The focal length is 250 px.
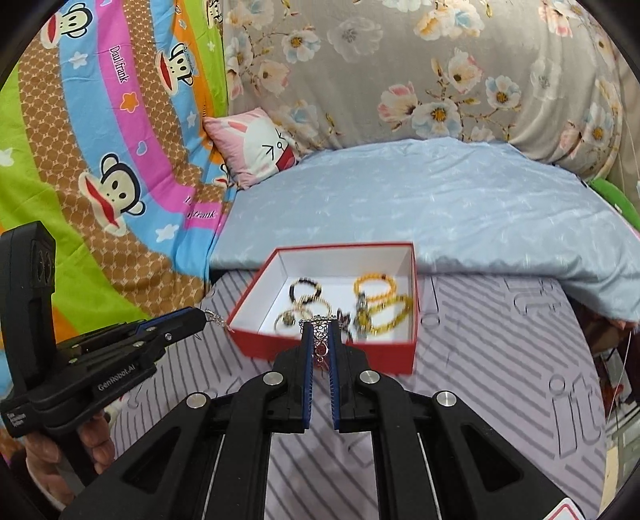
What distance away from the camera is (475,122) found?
30.17 inches

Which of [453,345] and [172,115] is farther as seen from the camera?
[172,115]

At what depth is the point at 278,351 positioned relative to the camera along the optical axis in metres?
0.285

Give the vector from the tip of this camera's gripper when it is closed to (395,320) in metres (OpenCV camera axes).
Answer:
(0.099, 0.032, 0.190)

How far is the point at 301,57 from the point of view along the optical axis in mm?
758

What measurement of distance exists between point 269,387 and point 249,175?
949 mm

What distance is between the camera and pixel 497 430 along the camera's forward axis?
0.537 feet

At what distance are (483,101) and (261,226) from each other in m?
1.002

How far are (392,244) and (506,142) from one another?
964mm

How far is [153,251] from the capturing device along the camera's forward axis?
1.556 feet

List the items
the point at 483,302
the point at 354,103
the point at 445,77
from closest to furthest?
the point at 483,302 < the point at 445,77 < the point at 354,103

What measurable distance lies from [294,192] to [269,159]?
1.068ft

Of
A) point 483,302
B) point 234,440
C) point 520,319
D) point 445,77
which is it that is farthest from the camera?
point 445,77

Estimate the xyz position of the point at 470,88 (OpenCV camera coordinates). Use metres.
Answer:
(0.598, -0.727, 0.657)

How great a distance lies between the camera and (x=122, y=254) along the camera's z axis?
1.280 feet

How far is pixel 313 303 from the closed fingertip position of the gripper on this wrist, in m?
0.258

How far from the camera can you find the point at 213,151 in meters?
0.855

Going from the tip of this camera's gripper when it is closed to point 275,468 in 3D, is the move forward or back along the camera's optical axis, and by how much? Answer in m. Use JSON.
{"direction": "forward", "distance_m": 0.064}

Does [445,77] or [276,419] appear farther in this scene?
[445,77]

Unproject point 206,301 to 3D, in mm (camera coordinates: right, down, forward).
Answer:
(-227, 63, 451)

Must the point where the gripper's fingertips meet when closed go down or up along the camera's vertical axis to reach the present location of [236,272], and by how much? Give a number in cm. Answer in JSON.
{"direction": "up", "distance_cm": 3.0}

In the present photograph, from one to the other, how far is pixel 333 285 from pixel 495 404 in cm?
30.2

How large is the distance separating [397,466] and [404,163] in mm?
901

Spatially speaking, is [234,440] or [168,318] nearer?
[234,440]

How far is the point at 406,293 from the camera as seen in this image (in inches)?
14.16

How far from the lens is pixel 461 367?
0.782ft

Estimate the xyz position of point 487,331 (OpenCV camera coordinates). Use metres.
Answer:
(0.215, 0.081, 0.264)
